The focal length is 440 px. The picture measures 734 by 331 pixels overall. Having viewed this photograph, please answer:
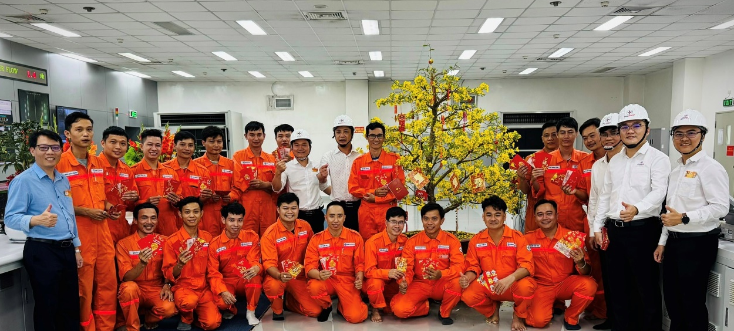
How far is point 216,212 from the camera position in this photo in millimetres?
4384

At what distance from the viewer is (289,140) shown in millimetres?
4785

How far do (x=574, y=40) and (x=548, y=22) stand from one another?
1.62m

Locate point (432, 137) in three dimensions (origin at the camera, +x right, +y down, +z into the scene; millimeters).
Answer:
(643, -277, 4324)

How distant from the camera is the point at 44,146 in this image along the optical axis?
9.41ft

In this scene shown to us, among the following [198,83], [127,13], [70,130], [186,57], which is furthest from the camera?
[198,83]

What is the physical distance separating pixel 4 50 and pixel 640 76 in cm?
1444

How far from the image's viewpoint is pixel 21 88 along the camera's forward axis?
778 centimetres

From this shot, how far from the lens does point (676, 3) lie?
5908 mm

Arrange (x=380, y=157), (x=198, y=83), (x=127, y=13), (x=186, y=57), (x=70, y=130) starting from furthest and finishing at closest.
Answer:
(x=198, y=83) > (x=186, y=57) > (x=127, y=13) > (x=380, y=157) > (x=70, y=130)

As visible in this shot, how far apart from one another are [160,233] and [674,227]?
159 inches

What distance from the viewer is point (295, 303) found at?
390cm

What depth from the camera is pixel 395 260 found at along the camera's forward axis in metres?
3.63

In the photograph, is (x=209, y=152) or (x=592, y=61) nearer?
(x=209, y=152)

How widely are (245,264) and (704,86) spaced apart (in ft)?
35.3

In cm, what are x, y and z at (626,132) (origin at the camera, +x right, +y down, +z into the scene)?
(177, -22, 299)

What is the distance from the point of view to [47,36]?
24.0ft

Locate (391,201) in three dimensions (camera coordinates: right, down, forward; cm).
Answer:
(23, 34, 418)

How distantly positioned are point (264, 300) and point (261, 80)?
9188 millimetres

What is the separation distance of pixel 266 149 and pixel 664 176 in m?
11.3

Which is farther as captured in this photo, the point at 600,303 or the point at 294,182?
the point at 294,182

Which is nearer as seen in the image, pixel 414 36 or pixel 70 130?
pixel 70 130

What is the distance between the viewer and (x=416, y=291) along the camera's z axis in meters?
3.68
